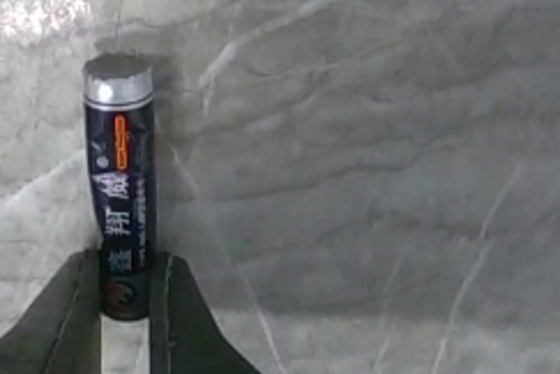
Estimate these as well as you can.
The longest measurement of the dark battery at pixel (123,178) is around 0.04 m.
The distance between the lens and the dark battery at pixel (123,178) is 0.13 m.
